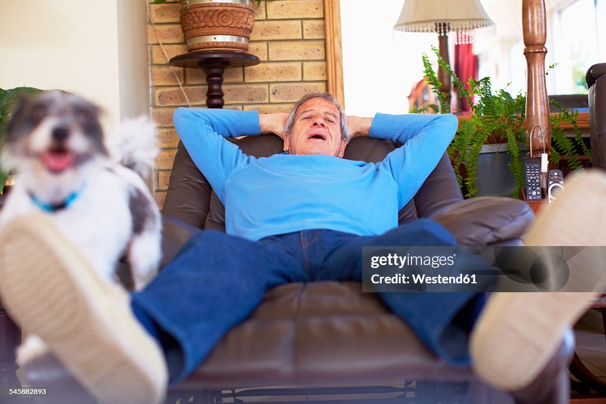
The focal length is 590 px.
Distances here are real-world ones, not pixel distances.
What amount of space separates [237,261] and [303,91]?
2.20 meters

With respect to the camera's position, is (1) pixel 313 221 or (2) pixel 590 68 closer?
(1) pixel 313 221

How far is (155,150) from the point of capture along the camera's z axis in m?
1.12

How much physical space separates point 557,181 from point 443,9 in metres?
1.74

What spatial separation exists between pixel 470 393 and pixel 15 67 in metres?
2.45

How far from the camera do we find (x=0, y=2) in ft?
8.81

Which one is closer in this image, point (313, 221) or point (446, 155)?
point (313, 221)

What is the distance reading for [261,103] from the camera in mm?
3285

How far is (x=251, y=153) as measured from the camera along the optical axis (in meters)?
2.20

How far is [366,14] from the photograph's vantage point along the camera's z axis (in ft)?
22.1

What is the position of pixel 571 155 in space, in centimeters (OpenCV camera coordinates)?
(112, -19, 247)

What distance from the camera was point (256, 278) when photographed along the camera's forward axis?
1.25 meters

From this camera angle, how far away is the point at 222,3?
9.20 ft

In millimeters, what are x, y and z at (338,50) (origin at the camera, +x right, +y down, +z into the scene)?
(193, -830, 3242)

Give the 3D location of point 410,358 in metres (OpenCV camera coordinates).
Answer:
(0.19, 0.28, 1.04)

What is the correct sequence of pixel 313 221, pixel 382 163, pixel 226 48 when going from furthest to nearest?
pixel 226 48 > pixel 382 163 > pixel 313 221

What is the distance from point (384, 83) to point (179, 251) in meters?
6.24

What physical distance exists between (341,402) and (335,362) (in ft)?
1.34

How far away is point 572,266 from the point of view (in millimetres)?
986

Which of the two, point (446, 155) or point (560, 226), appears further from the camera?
point (446, 155)

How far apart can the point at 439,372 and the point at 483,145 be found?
5.53 feet

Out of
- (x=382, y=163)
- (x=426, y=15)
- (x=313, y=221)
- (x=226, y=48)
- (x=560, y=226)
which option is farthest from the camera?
(x=426, y=15)

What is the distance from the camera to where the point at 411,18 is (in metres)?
3.65
